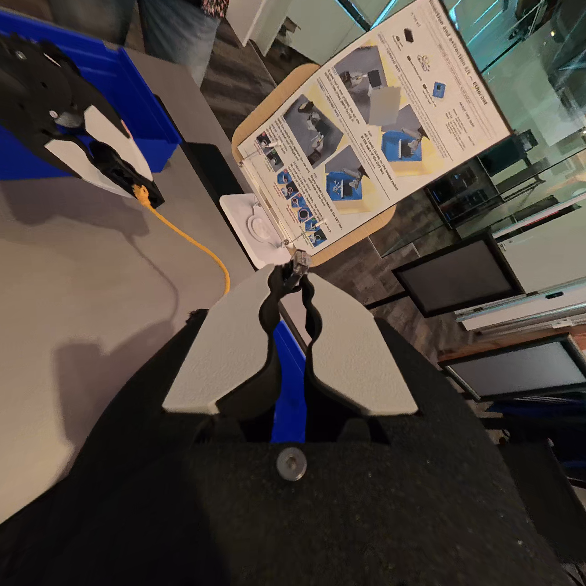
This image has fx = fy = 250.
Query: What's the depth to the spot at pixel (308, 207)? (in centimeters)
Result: Roughly 51.1 centimeters from the viewpoint.
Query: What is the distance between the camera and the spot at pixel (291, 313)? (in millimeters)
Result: The depth is 651 millimeters.
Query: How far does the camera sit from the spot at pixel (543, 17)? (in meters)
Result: Maybe 4.146 meters.
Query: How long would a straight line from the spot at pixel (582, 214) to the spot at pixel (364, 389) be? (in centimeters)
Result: I get 455.2 centimeters.
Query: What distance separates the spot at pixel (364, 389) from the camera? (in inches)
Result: About 2.6 inches.
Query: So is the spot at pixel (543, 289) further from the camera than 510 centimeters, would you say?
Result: No
